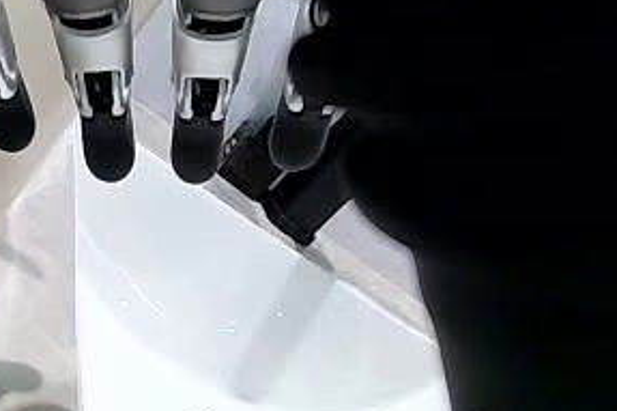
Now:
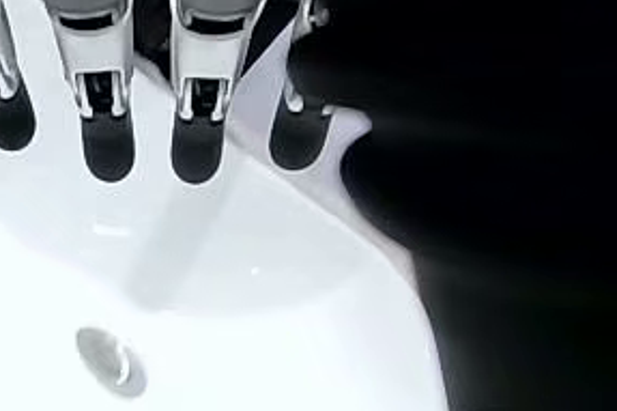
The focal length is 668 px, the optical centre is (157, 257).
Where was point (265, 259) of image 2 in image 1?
[352, 364]
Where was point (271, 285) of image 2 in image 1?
[358, 387]
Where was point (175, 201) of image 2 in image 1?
[271, 309]
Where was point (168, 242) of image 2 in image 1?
[266, 345]
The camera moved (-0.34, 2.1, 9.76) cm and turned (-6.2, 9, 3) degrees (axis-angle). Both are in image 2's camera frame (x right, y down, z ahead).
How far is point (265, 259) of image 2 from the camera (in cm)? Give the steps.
In image 1: (352, 364)
Lens distortion: small
Corrected for the turn = (352, 364) rotated by (6.2, -9, -3) degrees = (244, 281)
Parallax in y = 281 − 259 = 22 px
Pixels from centre = 281 − 257 = 24 px
Depth = (focal length × move down − pixels from centre × move ahead) / parallax = (668 × 2.1 − 24 × 9.76) / 22 = (1402.8 − 234.24) / 22 = 1168.56 / 22 = 53.1 cm
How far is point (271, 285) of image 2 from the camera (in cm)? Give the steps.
In image 1: (358, 387)
Lens distortion: small
Corrected for the turn = (358, 387) rotated by (6.2, -9, -3) degrees = (250, 303)
Parallax in x = 250 − 271 = -21 px
Pixels from centre = 250 − 157 = 93 px
Depth = (focal length × move right − pixels from centre × move ahead) / parallax = (668 × (-0.34) − 93 × 9.76) / (-21) = (-227.12 − 907.68) / (-21) = -1134.8 / (-21) = 54.0 cm
